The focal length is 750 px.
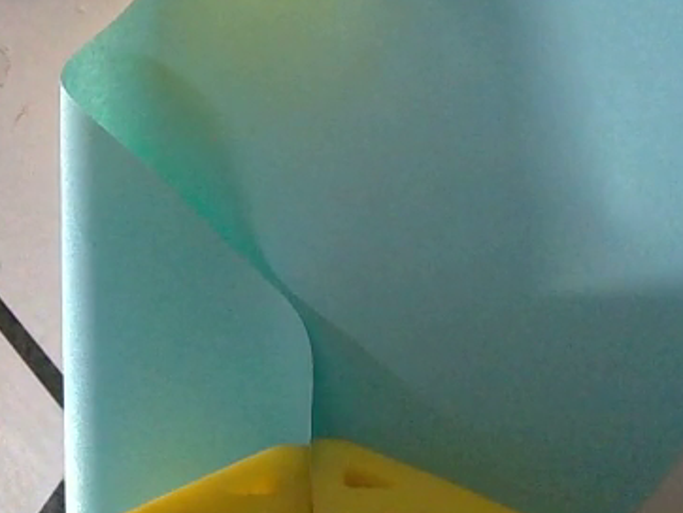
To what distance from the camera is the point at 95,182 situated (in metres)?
0.114

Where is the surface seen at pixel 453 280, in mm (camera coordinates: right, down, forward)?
(14, 3, 94)

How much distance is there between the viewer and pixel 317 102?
0.103 meters

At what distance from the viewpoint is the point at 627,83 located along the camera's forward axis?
88 mm

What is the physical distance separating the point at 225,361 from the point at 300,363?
0.011 meters

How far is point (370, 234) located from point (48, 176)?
0.059 meters

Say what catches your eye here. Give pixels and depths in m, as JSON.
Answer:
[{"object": "paper", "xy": [595, 129], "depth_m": 0.089}]

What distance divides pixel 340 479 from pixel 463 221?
0.035m

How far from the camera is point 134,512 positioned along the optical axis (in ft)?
0.243

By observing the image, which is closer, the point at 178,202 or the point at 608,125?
the point at 608,125

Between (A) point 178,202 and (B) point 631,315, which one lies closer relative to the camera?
(B) point 631,315

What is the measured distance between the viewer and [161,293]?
10.7cm

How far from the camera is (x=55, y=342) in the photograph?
0.388 ft

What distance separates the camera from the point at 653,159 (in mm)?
86

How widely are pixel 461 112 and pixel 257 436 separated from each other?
0.164 feet

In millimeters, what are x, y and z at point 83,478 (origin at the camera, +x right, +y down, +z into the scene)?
(-38, 33, 109)

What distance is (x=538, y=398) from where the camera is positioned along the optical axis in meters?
0.089
